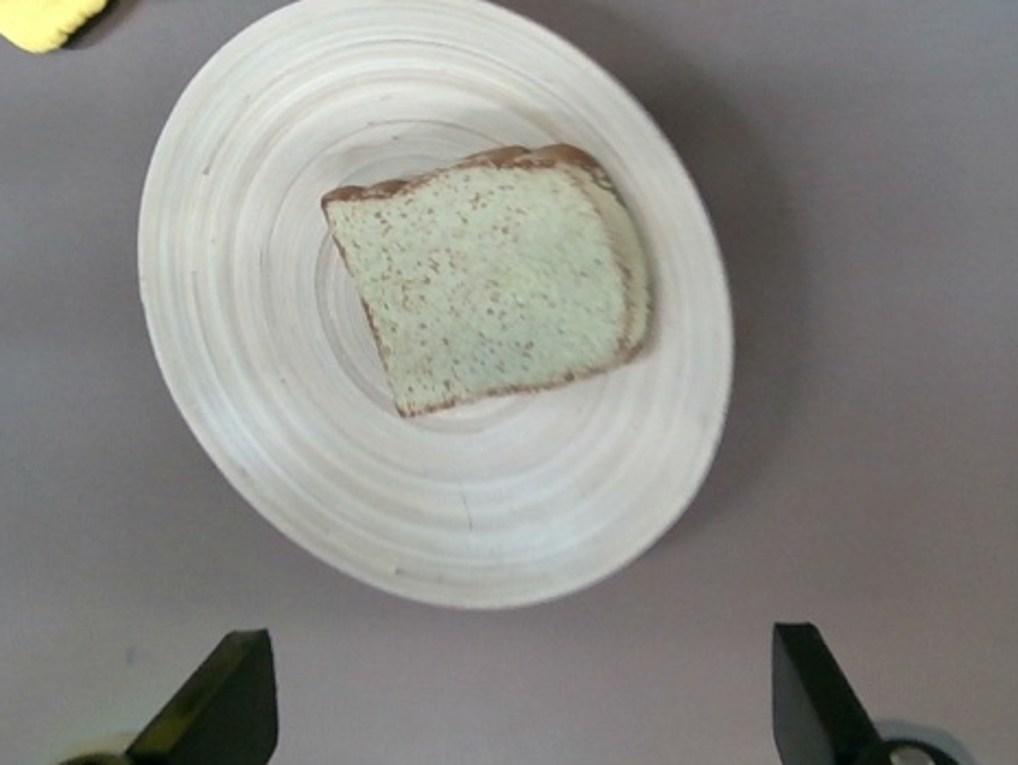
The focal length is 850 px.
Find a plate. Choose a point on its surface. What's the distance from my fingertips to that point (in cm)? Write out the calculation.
Where the fingertips would meet: pixel (524, 641), depth ≈ 16.4 cm
Plate: pixel (237, 331), depth ≈ 44.0 cm
Forward = object depth − fingertip depth = 44.0 − 16.4 = 27.6 cm
Right of the fingertips ≈ -16.8 cm
Down from the fingertips ≈ -6.1 cm
Total distance = √(forward² + right² + down²) = √(27.6² + (-16.8)² + (-6.1)²) = 32.9 cm
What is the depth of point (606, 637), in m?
0.465
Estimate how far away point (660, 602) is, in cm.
44.8
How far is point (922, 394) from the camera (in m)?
0.373
